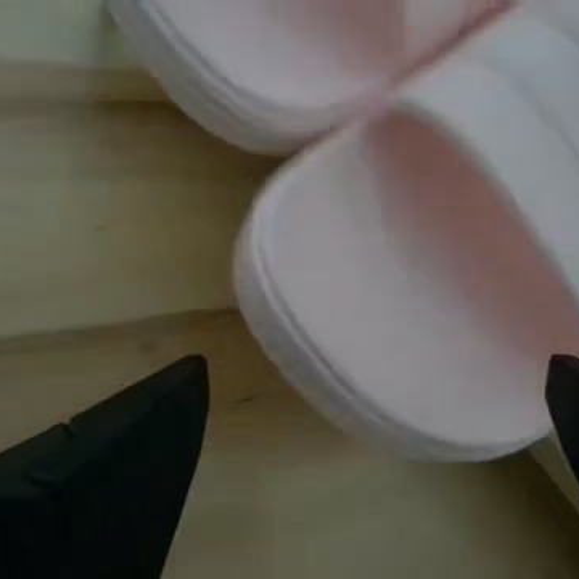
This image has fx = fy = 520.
- how far left right up down to get on the pink slide seen at (502,230)
- right: 1.1 inches; up: 1.1 inches
